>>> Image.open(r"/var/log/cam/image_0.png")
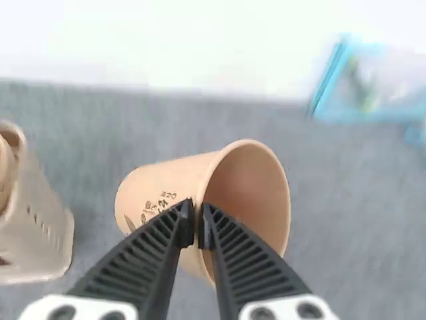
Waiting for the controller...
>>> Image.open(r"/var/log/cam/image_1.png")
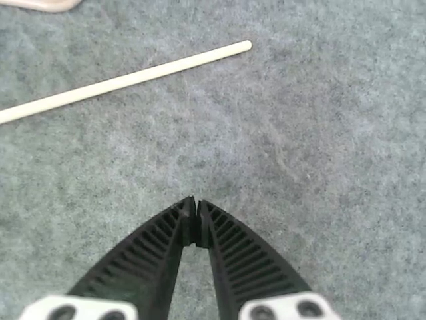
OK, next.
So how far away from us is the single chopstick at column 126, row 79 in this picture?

around 6.4 in

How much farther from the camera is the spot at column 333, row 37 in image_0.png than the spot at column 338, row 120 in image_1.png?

8.3 in

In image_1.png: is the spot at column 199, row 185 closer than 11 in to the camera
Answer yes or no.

yes

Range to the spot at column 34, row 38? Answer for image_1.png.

around 6.2 in

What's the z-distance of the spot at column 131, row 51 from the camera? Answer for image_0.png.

around 15.3 in

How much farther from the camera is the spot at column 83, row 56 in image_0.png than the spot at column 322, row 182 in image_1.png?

8.5 in

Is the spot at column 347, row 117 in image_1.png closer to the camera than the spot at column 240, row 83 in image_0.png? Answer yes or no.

yes

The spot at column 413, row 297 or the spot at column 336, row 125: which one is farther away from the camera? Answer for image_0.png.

the spot at column 336, row 125

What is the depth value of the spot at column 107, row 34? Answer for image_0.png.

around 14.5 in

